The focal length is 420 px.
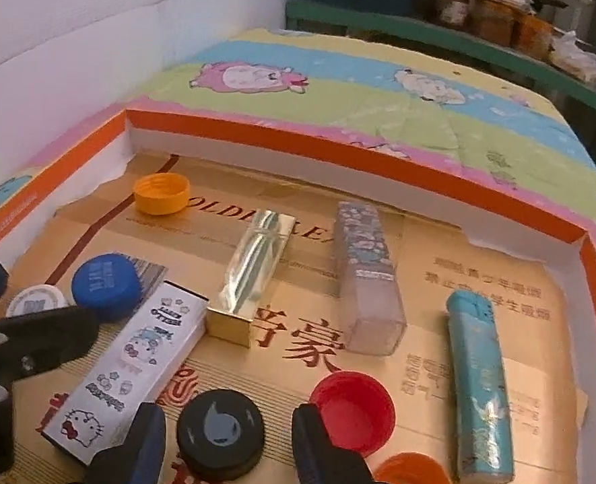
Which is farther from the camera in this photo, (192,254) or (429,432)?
(192,254)

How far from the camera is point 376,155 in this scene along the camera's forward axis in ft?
0.74

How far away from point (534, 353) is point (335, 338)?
10.0 cm

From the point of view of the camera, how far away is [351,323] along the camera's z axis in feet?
0.49

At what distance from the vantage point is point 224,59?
1.505 feet

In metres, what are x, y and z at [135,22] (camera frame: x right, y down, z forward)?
(-0.157, -0.238, 0.371)

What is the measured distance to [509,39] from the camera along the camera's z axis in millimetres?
789

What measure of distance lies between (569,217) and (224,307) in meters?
0.28

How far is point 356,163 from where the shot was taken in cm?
23.3

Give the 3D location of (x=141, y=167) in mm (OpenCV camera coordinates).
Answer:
(-99, -50, 252)

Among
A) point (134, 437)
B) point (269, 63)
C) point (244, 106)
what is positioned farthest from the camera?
point (269, 63)

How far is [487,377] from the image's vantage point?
14.4 cm

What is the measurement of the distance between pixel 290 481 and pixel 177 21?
49.8cm

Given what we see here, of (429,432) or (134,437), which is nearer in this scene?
(134,437)

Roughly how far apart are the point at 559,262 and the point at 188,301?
0.21 metres

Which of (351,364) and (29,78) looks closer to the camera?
(351,364)

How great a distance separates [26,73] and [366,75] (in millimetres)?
347

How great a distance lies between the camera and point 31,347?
0.308 ft

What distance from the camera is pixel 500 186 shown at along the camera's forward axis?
29.0cm

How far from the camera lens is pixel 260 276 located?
6.24 inches

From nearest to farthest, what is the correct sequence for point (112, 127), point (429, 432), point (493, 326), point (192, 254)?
point (429, 432) → point (493, 326) → point (192, 254) → point (112, 127)

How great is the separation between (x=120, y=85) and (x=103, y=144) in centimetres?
18.0

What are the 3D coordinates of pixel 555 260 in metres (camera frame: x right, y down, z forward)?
(0.155, 0.005, 0.215)
